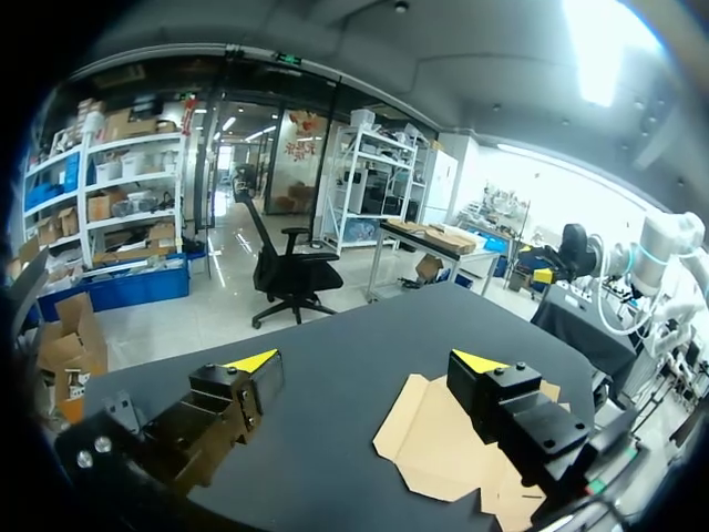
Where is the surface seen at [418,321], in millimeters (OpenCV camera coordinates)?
(143, 127, 601)

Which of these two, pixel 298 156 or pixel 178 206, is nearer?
pixel 178 206

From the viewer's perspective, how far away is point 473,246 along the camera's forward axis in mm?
1544

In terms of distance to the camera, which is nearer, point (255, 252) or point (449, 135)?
point (255, 252)

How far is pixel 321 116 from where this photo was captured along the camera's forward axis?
265.0 centimetres

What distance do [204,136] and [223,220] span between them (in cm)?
235.8

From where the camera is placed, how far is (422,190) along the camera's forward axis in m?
3.72

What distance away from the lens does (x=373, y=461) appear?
0.24 m

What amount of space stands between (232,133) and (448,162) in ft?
12.11

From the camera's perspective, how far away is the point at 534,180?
133.74 inches

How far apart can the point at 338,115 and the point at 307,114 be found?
483mm

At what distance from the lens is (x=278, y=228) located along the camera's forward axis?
3.88m

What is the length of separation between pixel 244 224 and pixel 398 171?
2.86 metres

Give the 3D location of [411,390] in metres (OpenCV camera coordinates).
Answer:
(0.085, 0.210, 0.378)

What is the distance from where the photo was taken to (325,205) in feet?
10.58

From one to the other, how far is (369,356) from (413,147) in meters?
3.54

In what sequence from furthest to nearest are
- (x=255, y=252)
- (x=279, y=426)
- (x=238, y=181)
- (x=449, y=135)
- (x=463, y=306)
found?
(x=449, y=135) > (x=255, y=252) > (x=238, y=181) > (x=463, y=306) > (x=279, y=426)

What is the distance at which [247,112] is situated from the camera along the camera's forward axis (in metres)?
2.47

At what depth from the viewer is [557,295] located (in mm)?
1039

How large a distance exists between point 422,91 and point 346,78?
1.35 meters

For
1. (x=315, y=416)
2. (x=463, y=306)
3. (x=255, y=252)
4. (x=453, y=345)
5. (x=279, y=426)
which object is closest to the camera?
(x=279, y=426)

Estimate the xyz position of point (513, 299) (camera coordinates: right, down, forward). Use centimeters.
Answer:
(210.0, 36.0, 279.4)

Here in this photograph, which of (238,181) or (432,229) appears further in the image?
(432,229)
